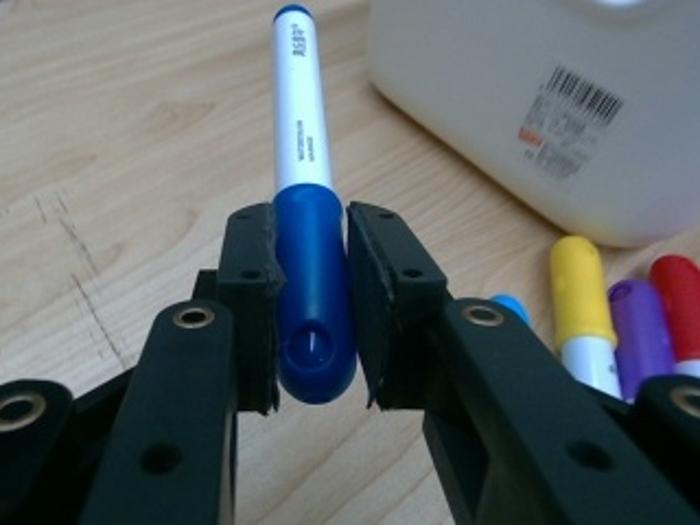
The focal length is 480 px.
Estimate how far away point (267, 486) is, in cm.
13.6
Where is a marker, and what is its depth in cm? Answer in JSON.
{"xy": [311, 316], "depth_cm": 9.6}
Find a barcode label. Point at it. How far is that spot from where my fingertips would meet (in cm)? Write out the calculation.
Where the fingertips would meet: at (303, 241), depth: about 10.8 cm
Barcode label: at (580, 92), depth: about 15.8 cm
Forward = object depth - fingertip depth = 15.8 - 10.8 = 5.0 cm
Right of the fingertips: about 9.6 cm
Down from the fingertips: about -5.2 cm
Straight-line distance = sqrt(forward^2 + right^2 + down^2) = sqrt(5.0^2 + 9.6^2 + (-5.2)^2) = 12.0 cm
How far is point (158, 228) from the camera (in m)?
0.196
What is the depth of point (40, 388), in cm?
6.3
